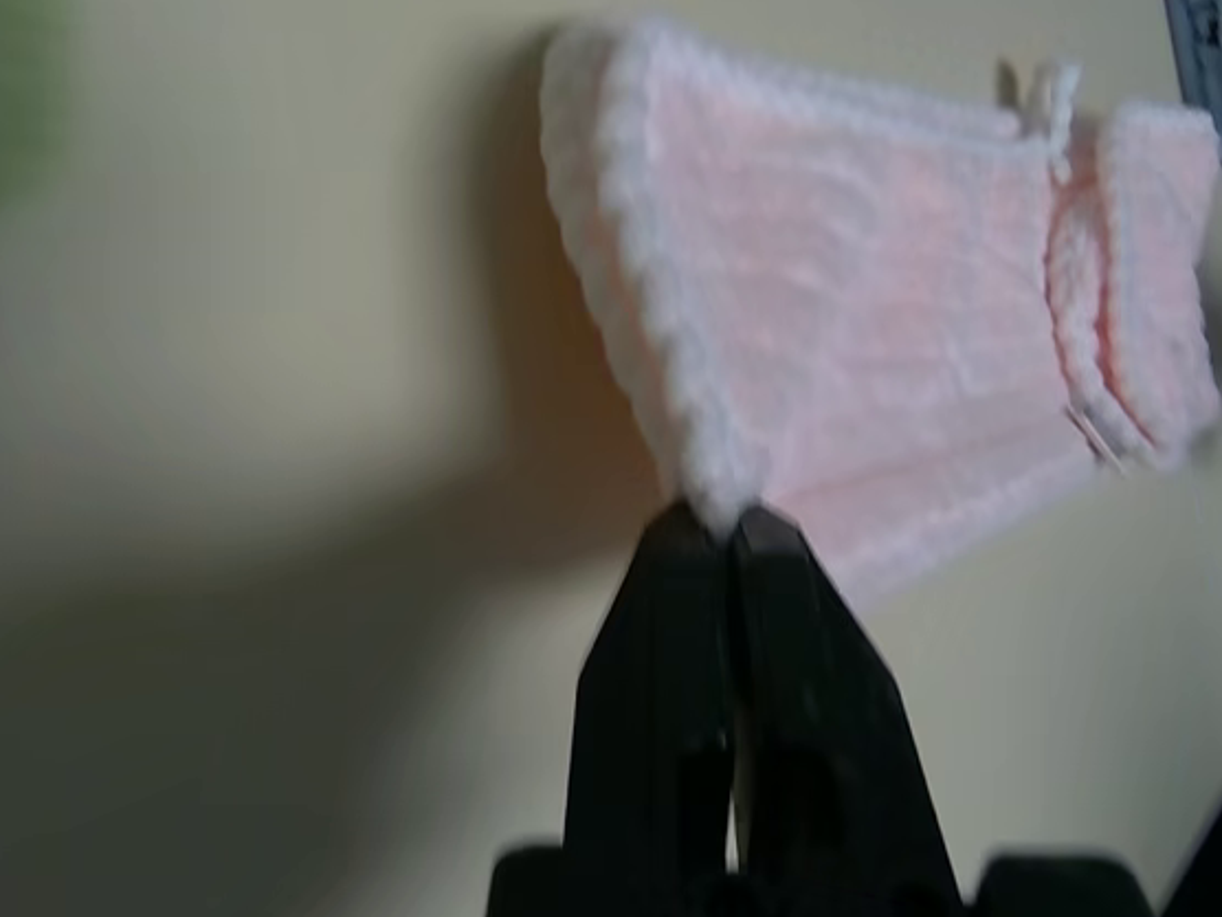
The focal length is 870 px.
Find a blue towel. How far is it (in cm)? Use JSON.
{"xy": [1187, 23], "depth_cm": 44.2}
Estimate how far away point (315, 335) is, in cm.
14.2
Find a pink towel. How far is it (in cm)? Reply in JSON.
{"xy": [889, 308], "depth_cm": 19.8}
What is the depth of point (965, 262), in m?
0.223
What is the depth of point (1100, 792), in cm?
30.7
